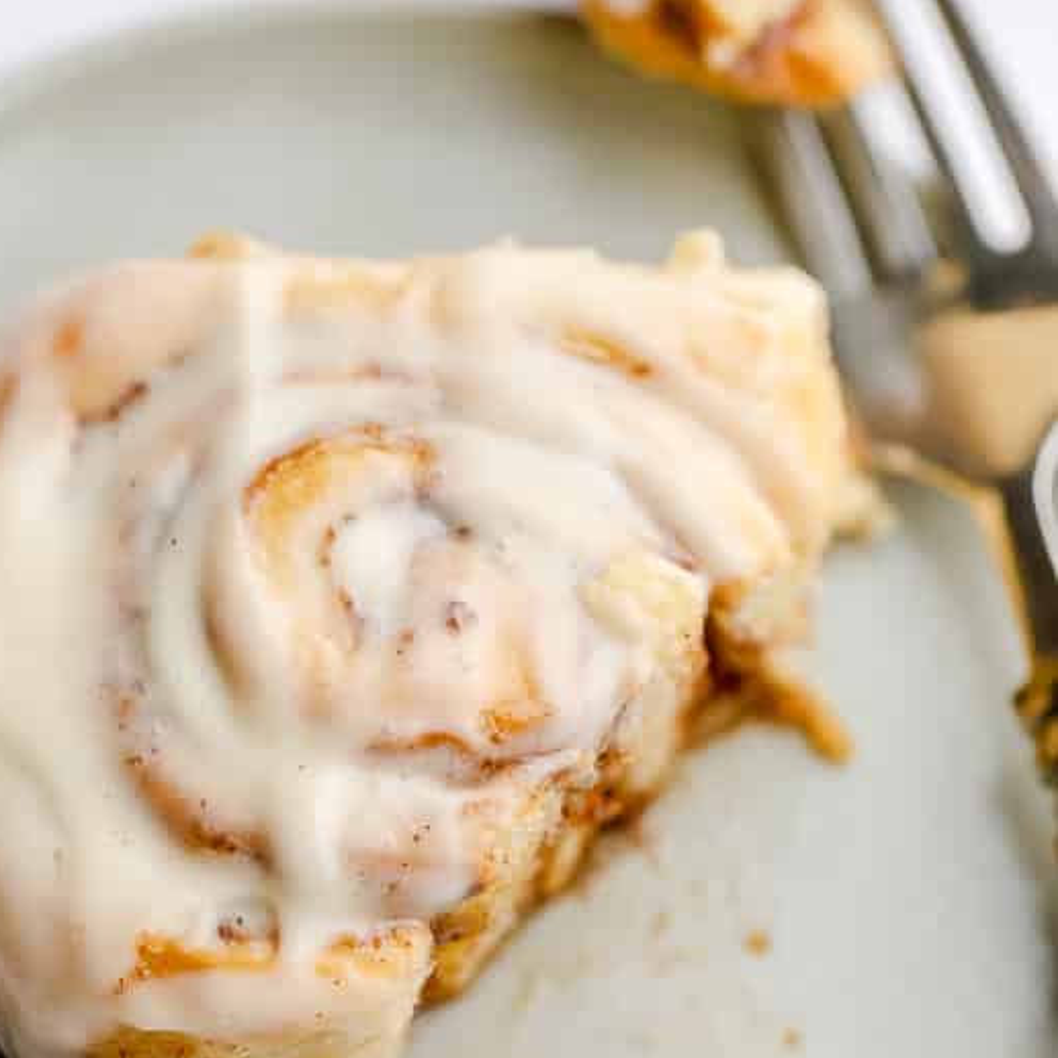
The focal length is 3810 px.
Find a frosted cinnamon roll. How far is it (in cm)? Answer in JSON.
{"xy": [332, 645], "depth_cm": 33.5}
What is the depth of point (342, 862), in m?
0.332
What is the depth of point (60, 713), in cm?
33.4
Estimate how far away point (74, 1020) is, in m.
0.330
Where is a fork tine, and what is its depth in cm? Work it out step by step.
Pixel: (813, 201)
Opposite edges: (772, 107), (854, 295)
Span in pixels = sqrt((854 - 772)^2 + (295 - 107)^2) = 205 px
True span ≈ 2.1 cm
Depth = focal length * true span / span in pixels = 3810 * 2.1 / 205 = 39.0 cm
